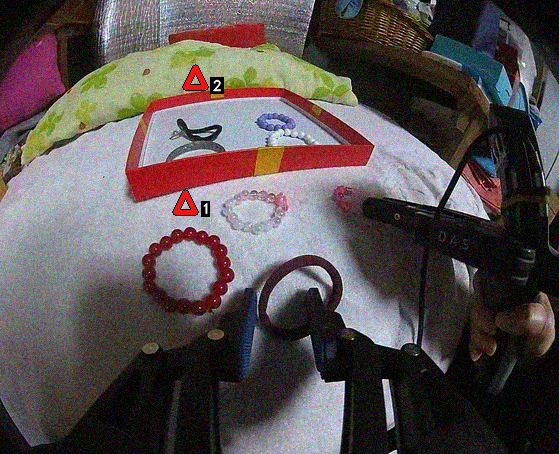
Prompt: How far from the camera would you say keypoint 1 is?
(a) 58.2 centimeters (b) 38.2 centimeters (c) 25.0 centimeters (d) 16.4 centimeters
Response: d

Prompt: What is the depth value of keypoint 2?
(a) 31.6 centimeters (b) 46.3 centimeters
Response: a

